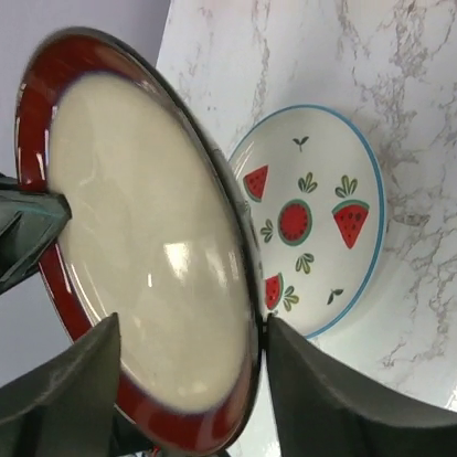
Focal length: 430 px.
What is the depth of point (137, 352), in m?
0.238
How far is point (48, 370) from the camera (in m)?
0.097
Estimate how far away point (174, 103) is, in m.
0.143
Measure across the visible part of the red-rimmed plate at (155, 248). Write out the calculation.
Actual size ≈ 18.3 cm
Opposite edges: (61, 33), (226, 445)
Size in pixels = √((226 − 61)² + (445 − 33)²) = 444 px
